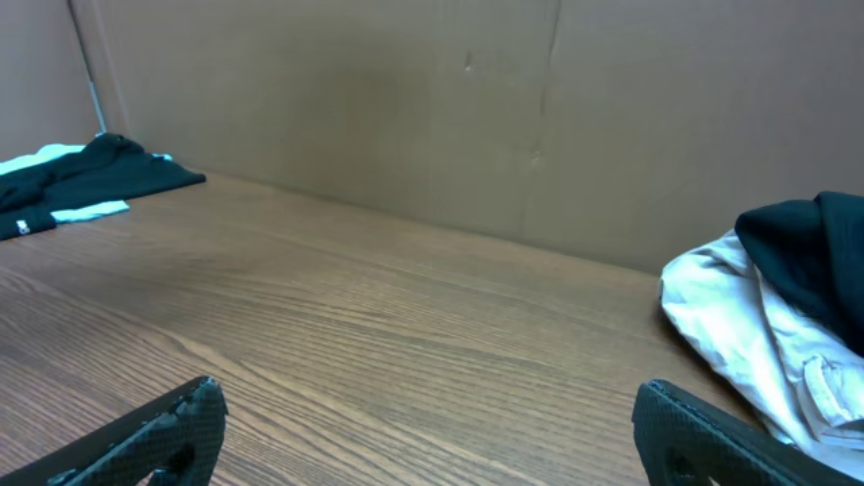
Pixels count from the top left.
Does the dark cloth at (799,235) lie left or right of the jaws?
right
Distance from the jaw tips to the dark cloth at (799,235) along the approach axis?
about 265 mm
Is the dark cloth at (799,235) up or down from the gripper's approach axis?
down
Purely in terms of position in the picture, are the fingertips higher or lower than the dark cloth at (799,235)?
lower
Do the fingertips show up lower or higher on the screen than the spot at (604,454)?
higher
